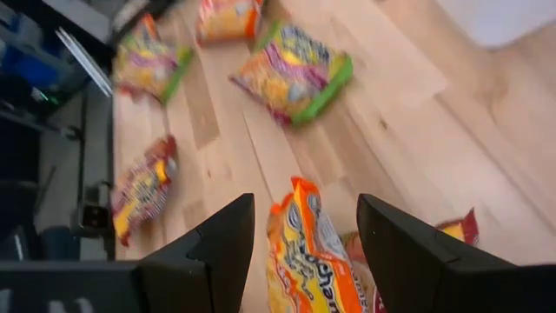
in-hand camera vertical offset from the gripper's centerline to the lime chili shrimp packet at (x=294, y=74) ... 3.2 cm up
the red-edged Maruchan packet at (x=140, y=192) side-to-side offset from the jaws ... 20.9 cm to the left
TCP to the red-edged Maruchan packet at (x=140, y=192) along tool axis ... 25.5 cm
distance from camera to the lime chili shrimp packet at (x=294, y=74) ... 33.8 cm
